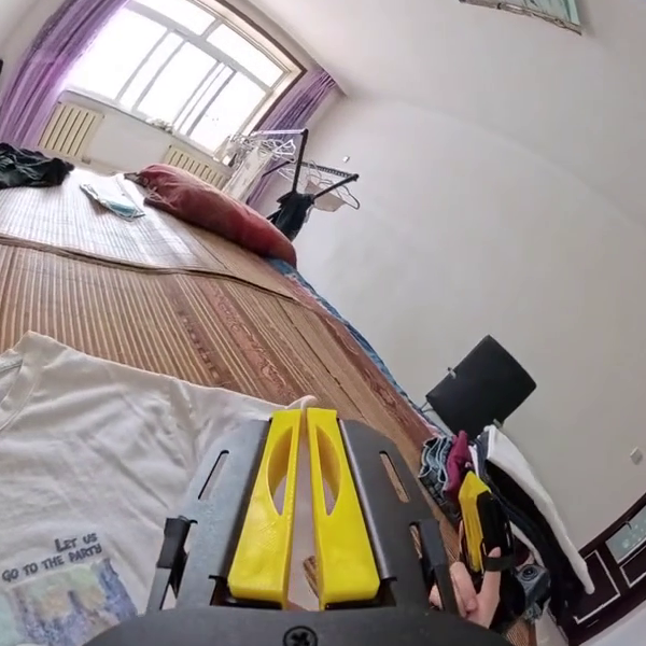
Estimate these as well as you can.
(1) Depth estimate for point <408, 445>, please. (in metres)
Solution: 0.733m
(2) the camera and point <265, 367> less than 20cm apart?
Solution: no
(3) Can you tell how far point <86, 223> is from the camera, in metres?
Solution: 0.614m
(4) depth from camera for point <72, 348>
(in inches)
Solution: 12.0in
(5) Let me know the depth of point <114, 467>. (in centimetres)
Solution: 22.4cm
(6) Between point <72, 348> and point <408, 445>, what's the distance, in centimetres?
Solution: 74.9cm
